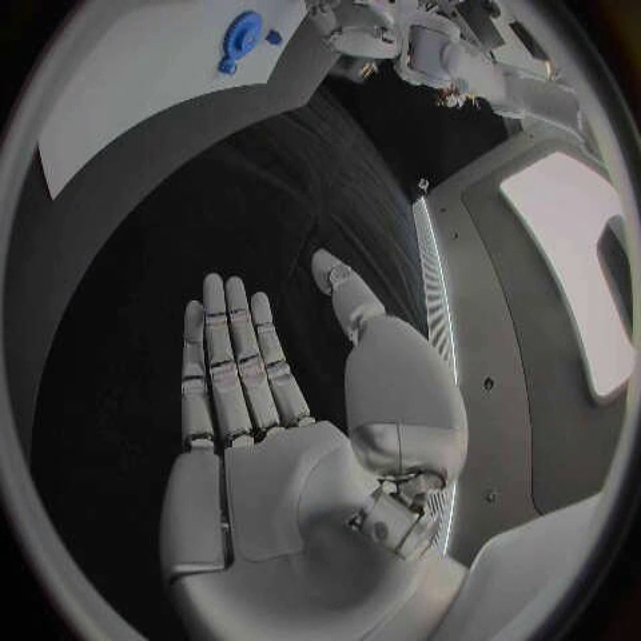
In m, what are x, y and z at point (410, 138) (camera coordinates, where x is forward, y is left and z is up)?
(1.807, -1.320, 2.032)

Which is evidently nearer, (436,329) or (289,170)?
(289,170)

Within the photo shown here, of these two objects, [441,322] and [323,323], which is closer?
[323,323]

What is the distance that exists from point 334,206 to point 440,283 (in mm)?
1353

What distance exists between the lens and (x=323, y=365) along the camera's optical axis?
0.640 metres

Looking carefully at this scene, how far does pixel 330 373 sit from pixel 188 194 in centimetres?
72.4

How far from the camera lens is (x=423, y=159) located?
191.2 centimetres

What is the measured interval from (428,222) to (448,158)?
882 mm

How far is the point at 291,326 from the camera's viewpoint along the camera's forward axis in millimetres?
600

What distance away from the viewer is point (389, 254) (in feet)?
4.171

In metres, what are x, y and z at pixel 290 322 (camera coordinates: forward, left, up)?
(0.602, 0.084, -0.005)

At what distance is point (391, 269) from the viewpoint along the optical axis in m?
1.233

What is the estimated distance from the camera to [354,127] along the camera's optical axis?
5.876 feet

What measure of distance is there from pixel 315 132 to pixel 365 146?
40.73 inches

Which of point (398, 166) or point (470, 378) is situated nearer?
point (470, 378)

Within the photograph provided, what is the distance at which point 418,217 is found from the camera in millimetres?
2134

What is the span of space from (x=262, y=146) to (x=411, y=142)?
233.9 centimetres

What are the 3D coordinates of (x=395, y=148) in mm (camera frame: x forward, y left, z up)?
(1992, -1154, 1978)

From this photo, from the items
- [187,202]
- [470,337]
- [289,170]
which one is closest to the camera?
[187,202]

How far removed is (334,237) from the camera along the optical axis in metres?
0.883

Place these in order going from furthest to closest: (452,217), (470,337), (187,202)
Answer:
1. (452,217)
2. (470,337)
3. (187,202)

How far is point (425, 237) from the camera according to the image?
76.67 inches

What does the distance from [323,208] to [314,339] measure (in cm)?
59.0
